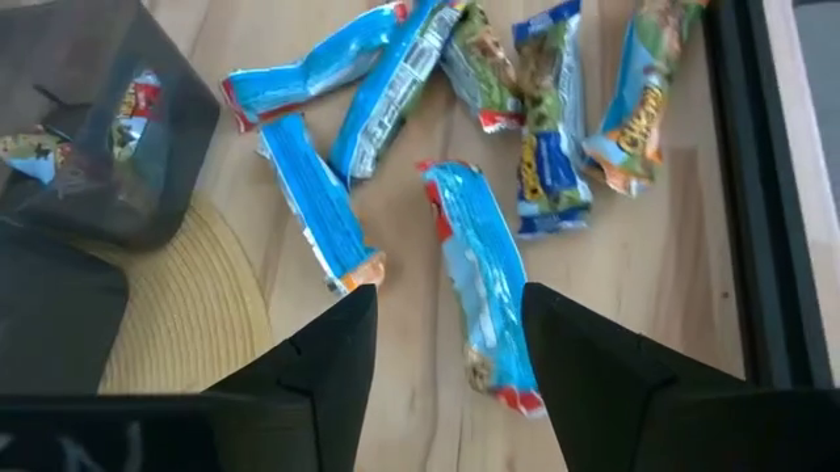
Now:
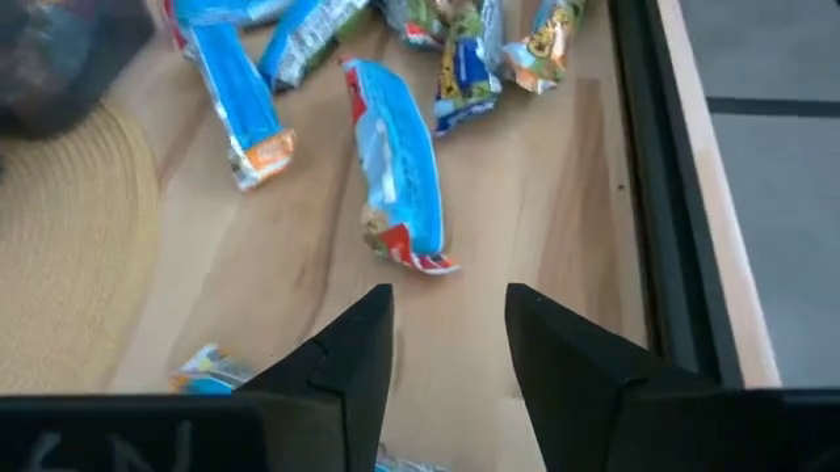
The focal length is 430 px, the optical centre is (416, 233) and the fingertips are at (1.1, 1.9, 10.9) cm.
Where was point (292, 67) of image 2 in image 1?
[363, 162]
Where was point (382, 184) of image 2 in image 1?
[481, 324]
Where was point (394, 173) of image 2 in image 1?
[491, 313]
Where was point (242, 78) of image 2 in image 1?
[322, 195]
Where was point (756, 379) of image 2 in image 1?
out of view
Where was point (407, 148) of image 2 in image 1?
[500, 280]
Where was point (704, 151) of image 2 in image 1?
[823, 246]
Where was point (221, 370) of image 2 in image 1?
out of view
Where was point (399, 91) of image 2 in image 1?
[480, 194]
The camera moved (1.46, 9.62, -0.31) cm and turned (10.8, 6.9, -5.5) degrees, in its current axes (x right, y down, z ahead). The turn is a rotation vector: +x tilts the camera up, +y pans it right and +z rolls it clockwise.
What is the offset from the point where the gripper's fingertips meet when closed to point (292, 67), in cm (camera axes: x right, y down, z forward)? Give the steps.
Match in image 1: (363, 162)
Lens distortion: small
Without the rotation = (363, 162) rotated by (-10.8, -6.9, 5.5) degrees = (314, 236)
Disparity in y = 236 - 67 = 169 px
Pixels from centre = 236 - 233 = 3 px
Depth = (focal length · move down - pixels from centre · move ahead) / disparity = (430 · 9.62 - 3 · (-0.31)) / 169 = (4136.6 - (-0.93)) / 169 = 4137.53 / 169 = 24.5 cm
Right of the camera = (x - centre x) · depth / focal length = (292 - 416) · 24.5 / 430 = -7.1 cm
Down from the camera = (y - centre y) · depth / focal length = (67 - 233) · 24.5 / 430 = -9.5 cm
Offset = (right, down, depth) - fingertips = (-7.1, -9.5, 24.5) - (1.1, 1.9, 10.9) = (-8.2, -11.4, 13.6) cm
Between the fingers? no
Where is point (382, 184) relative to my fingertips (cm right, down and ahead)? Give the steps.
Match in image 1: (481, 324)
Lens distortion: small
Without the rotation = (481, 324) rotated by (-10.8, -6.9, 5.5) degrees = (418, 416)
Disparity in y = 416 - 184 = 232 px
Pixels from centre = 416 - 233 = 183 px
Depth = (focal length · move down - pixels from centre · move ahead) / disparity = (430 · 9.62 - 183 · (-0.31)) / 232 = (4136.6 - (-56.73)) / 232 = 4193.33 / 232 = 18.1 cm
Right of the camera = (x - centre x) · depth / focal length = (382 - 416) · 18.1 / 430 = -1.4 cm
Down from the camera = (y - centre y) · depth / focal length = (184 - 233) · 18.1 / 430 = -2.1 cm
Offset = (right, down, depth) - fingertips = (-1.4, -2.1, 18.1) - (1.1, 1.9, 10.9) = (-2.5, -4.0, 7.2) cm
Between the fingers? no
